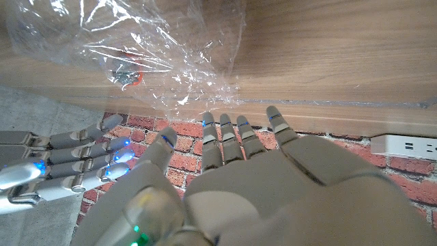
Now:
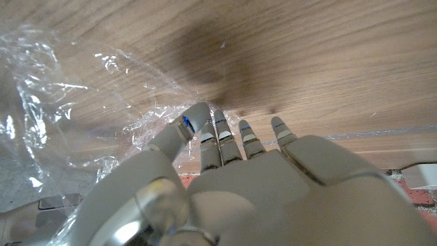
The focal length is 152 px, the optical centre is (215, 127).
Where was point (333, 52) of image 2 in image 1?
[329, 19]
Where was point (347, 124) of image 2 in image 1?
[332, 92]
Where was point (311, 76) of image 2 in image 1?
[304, 41]
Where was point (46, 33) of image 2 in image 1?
out of view
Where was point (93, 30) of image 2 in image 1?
out of view
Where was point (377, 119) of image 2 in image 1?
[359, 91]
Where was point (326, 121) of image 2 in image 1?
[313, 87]
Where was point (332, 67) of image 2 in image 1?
[325, 34]
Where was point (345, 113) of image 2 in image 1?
[332, 82]
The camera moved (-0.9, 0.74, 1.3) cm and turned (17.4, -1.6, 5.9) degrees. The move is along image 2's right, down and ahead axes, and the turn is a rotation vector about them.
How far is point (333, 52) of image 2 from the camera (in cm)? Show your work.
Match in image 1: (329, 19)
Lens distortion: small, but non-square pixels can throw off triangulation
Depth ≈ 12.1 cm
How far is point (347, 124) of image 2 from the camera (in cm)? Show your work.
Match in image 1: (332, 92)
Lens distortion: small
With the camera's turn undone = (332, 92) rotated by (-17.4, 1.6, -5.9) degrees = (333, 127)
Shift in x = 333 − 347 = -14 px
Pixels from centre = 333 − 215 = 118 px
Depth = (focal length × move right − pixels from centre × move ahead) / shift = (152 × (-0.9) − 118 × 1.3) / (-14) = (-136.8 − 153.4) / (-14) = -290.2 / (-14) = 20.7 cm
